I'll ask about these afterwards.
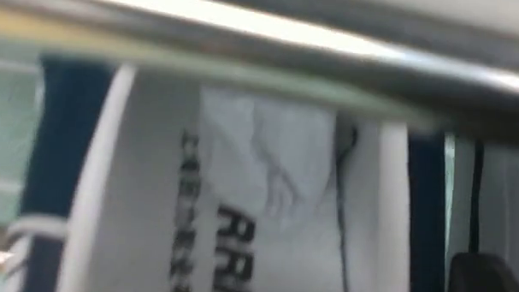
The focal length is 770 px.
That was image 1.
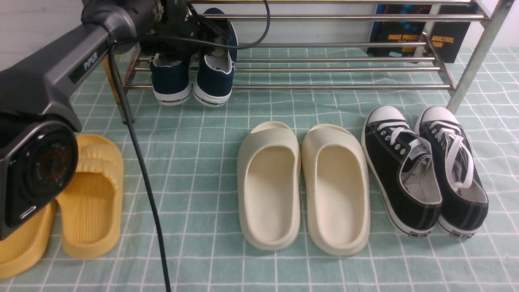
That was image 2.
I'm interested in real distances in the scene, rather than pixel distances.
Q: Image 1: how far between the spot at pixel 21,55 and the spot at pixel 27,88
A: 0.5 inches.
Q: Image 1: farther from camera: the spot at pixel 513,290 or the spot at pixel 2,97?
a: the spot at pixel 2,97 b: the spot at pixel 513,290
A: a
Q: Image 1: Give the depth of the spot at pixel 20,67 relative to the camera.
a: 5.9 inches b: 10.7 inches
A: b
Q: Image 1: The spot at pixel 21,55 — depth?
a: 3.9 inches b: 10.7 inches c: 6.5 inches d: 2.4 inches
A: b
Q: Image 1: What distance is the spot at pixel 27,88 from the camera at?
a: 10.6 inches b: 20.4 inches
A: a
